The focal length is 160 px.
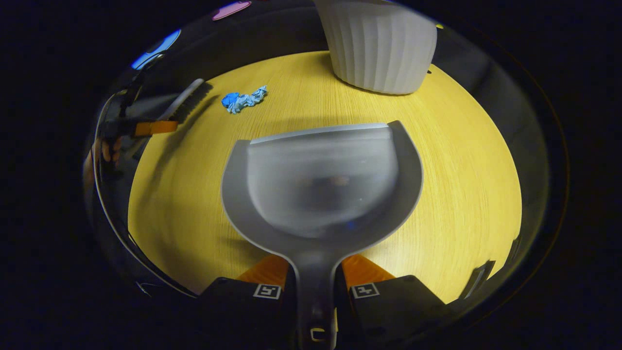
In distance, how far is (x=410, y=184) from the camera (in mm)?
124

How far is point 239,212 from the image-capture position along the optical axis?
139 millimetres

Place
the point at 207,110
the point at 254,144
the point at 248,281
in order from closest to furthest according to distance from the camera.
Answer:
the point at 248,281 < the point at 254,144 < the point at 207,110

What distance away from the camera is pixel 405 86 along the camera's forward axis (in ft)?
0.56

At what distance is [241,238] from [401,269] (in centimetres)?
18.6

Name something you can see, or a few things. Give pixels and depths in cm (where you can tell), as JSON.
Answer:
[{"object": "broom", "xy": [187, 99]}, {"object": "bin", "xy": [381, 46]}, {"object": "trash", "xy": [243, 100], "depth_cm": 22.6}, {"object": "dustpan", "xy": [320, 185], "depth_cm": 15.9}]

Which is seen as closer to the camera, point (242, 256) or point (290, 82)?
point (242, 256)

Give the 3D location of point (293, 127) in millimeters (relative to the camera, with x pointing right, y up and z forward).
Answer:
(-26, 81, 202)

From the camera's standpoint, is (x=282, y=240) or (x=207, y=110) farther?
(x=207, y=110)

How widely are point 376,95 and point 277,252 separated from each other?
27.7 cm

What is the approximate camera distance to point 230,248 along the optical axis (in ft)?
0.51

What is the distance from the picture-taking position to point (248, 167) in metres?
0.18

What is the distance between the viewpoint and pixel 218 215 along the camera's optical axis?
173mm

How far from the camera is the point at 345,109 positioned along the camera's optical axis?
0.20 metres

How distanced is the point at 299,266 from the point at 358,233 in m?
0.06

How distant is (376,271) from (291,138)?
16.7 centimetres

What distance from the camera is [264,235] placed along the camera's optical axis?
0.13 metres

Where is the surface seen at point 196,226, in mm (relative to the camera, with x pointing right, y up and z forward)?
(-170, -79, 172)
